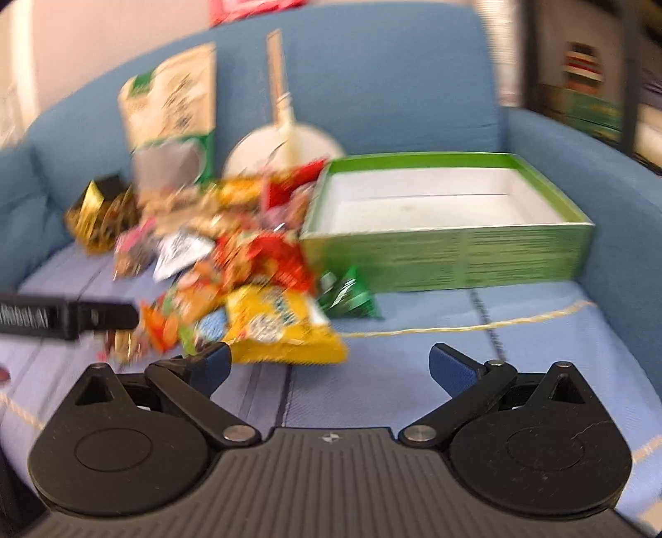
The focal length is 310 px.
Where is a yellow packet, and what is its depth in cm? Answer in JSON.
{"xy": [274, 324], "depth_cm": 21.2}
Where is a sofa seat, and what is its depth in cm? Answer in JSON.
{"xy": [384, 385], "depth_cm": 20.6}
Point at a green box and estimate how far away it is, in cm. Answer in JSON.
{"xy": [509, 240], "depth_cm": 23.7}
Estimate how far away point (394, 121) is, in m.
0.400
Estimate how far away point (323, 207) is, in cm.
35.5
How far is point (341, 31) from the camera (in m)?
0.360
